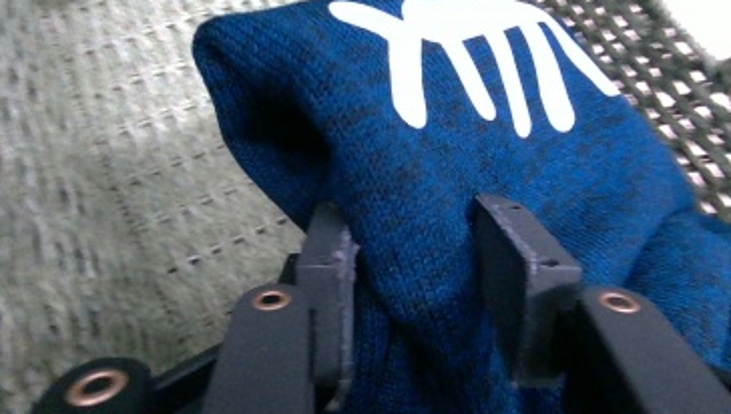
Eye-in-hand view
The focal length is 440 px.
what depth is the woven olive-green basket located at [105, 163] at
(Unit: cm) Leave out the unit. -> 21
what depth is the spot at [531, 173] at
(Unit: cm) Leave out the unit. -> 13
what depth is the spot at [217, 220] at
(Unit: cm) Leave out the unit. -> 21
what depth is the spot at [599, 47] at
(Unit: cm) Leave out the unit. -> 23
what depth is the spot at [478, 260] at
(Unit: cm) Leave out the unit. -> 10
